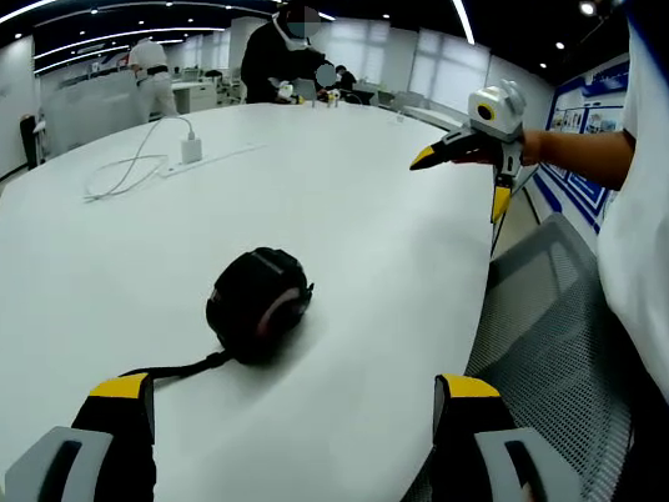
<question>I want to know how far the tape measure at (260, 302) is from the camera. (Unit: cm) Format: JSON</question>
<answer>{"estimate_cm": 17.1}</answer>
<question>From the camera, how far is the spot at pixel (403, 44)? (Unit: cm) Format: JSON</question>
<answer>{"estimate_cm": 412.8}</answer>
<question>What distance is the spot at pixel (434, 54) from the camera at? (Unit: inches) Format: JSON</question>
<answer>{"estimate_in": 157.0}</answer>
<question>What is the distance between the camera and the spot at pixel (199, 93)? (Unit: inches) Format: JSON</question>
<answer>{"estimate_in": 97.2}</answer>
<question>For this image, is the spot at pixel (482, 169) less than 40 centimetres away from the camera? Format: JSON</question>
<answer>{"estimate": false}</answer>
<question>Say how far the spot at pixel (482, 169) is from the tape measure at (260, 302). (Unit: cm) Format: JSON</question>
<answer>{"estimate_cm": 114.0}</answer>
